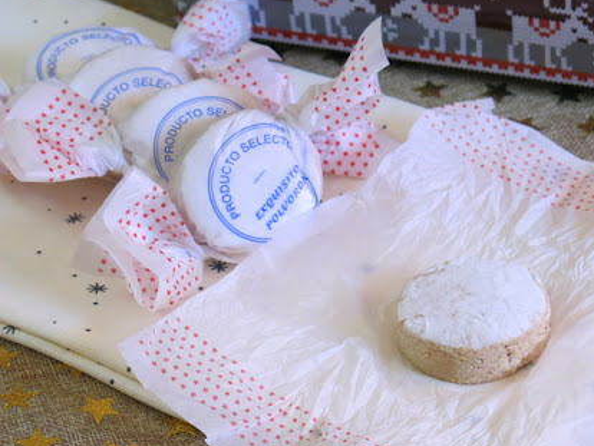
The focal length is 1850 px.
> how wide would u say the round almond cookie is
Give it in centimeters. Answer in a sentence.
I'd estimate 4.7 cm.
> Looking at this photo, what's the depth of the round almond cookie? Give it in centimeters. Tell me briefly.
Somewhere near 55.6 cm.
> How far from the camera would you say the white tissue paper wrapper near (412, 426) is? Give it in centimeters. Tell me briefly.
54.8 cm, roughly.
